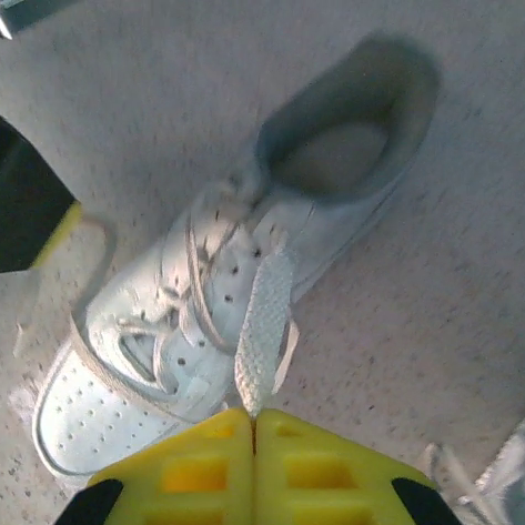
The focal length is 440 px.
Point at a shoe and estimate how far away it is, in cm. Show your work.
Position in the image: (184, 330)
Opposite edges: (54, 473), (436, 91)
Size in the image = sqrt((436 - 54)^2 + (473 - 91)^2) = 540 px
True size: about 26.3 cm
Depth = focal length * true size / size in the image = 440 * 26.3 / 540 = 21.4 cm
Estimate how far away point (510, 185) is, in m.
0.303
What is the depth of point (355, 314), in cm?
28.5
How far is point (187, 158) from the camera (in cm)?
31.2
